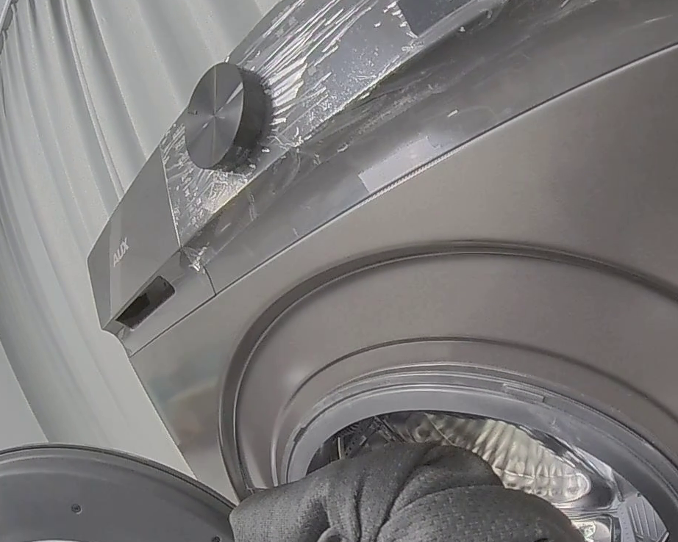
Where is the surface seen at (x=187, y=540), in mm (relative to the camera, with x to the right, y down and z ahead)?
(-142, 238, 279)

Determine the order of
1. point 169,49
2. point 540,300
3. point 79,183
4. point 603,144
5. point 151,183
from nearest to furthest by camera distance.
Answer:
point 603,144, point 540,300, point 151,183, point 169,49, point 79,183

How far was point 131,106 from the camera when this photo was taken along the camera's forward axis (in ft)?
3.537

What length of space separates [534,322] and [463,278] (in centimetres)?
3.9

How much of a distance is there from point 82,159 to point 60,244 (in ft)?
1.726

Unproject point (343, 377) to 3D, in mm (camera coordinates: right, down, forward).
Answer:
(3, 67, 236)

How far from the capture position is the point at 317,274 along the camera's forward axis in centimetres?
20.9

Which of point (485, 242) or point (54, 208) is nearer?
point (485, 242)

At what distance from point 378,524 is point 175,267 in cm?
24.6

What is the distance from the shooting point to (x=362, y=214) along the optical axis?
0.605 feet

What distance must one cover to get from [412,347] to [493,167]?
0.104m

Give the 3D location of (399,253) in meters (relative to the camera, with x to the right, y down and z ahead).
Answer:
(0.029, -0.009, 0.183)

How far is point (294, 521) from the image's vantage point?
0.090 meters

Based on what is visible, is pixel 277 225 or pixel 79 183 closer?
pixel 277 225

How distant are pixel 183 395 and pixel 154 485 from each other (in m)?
0.088

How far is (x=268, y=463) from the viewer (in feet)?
1.011

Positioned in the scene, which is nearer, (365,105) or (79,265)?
(365,105)

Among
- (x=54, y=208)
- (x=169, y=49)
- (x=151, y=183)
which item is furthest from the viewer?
(x=54, y=208)

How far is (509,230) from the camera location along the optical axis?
0.494 feet

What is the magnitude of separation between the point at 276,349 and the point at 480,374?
0.461ft

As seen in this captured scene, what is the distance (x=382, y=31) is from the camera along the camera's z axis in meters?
0.153

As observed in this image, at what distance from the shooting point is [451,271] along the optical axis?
0.577ft

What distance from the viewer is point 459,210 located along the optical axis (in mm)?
159
